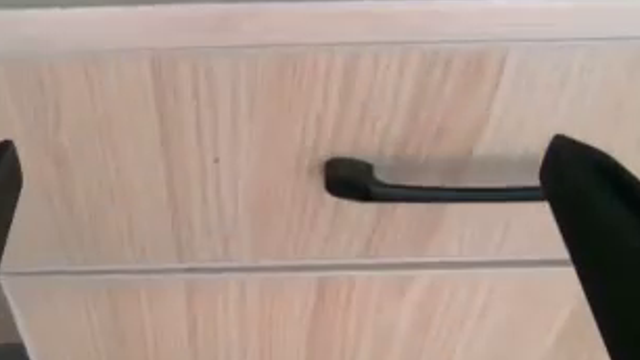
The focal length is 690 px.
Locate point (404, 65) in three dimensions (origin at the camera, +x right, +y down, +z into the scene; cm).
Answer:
(3.2, -4.4, 27.1)

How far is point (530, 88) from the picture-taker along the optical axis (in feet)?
0.949

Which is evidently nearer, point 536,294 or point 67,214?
point 67,214

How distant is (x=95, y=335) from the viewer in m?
0.377

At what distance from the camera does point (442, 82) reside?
280 millimetres

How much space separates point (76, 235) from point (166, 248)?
44 millimetres

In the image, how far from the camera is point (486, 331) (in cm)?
41.9

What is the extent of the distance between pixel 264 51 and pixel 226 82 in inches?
0.79

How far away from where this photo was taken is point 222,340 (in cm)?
39.4

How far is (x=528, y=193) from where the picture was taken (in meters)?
0.315

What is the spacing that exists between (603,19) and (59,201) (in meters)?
0.232

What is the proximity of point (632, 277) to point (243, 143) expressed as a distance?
0.202 meters

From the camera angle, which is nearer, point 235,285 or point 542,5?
point 542,5

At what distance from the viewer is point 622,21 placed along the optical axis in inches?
10.49

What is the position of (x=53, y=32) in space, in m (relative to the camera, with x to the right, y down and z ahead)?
(-0.094, -0.052, 0.233)

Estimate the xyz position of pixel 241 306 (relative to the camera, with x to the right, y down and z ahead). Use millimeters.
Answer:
(-43, 69, 374)

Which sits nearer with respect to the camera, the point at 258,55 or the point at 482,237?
the point at 258,55

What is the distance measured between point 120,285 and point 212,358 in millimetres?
86

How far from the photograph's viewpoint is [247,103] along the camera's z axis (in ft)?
0.897

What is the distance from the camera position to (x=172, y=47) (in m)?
0.243

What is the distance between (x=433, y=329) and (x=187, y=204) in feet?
0.582
